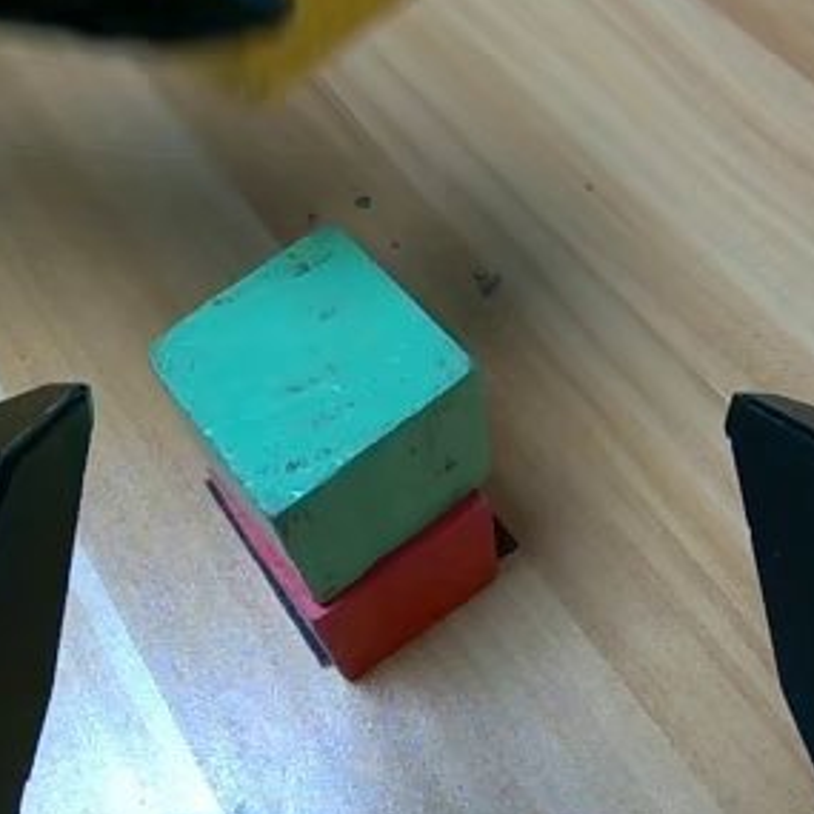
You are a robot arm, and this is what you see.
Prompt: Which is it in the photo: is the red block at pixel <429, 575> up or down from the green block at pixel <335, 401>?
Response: down

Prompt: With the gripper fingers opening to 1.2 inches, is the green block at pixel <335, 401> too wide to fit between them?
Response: yep

